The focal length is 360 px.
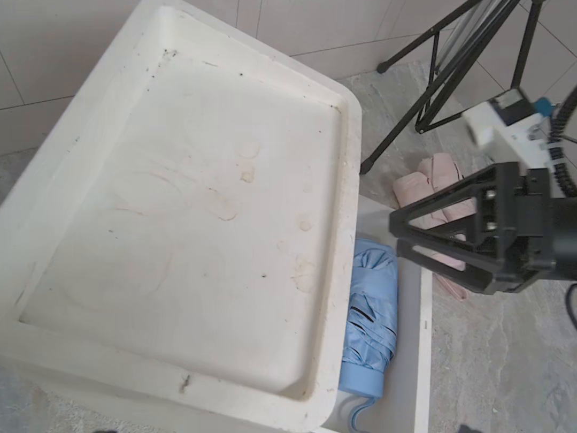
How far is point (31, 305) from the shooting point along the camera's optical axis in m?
0.19

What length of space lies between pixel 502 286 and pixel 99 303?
0.865 feet

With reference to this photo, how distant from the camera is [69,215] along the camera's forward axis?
217 millimetres

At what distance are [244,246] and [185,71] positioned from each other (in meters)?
0.16

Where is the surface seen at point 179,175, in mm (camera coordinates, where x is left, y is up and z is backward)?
(78, 26, -260)

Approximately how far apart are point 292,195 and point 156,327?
130 millimetres

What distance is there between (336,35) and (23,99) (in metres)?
0.50

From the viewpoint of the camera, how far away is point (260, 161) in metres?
0.28

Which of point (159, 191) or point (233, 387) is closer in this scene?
point (233, 387)

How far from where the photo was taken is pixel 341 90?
0.34 m

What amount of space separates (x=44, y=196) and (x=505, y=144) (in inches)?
12.34

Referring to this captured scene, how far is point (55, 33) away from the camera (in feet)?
1.42

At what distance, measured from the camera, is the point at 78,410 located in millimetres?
368

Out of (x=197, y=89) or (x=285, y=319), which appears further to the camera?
(x=197, y=89)

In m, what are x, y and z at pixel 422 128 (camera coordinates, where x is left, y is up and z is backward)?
(-0.261, 0.157, -0.708)

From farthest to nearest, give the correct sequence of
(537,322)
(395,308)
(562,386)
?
(537,322), (562,386), (395,308)

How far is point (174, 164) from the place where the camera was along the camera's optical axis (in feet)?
0.86

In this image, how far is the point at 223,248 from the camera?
0.785ft

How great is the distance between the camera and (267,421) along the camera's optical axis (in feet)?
0.59

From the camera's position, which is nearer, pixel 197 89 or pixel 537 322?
pixel 197 89

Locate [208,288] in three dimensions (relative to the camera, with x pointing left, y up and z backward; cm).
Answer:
(5.0, -4.3, -22.4)

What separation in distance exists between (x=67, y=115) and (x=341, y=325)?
206 millimetres

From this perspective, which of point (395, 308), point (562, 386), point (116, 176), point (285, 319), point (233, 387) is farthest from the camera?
point (562, 386)
